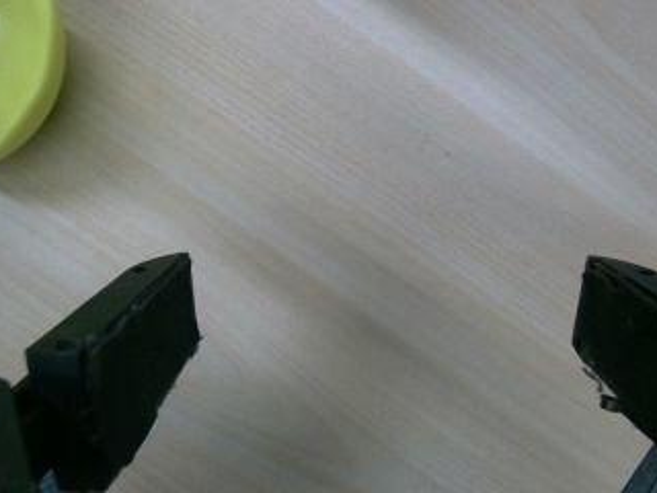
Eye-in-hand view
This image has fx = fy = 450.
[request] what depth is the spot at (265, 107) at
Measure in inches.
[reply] It's roughly 6.3 in from the lens.
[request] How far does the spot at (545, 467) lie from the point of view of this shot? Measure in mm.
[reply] Estimated at 157 mm.
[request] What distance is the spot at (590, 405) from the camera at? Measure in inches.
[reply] The depth is 6.2 in.
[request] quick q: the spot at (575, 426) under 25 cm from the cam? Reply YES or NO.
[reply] YES.
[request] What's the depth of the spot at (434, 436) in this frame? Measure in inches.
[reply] Close to 6.2 in.
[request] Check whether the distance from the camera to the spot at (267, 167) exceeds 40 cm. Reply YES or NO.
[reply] NO.
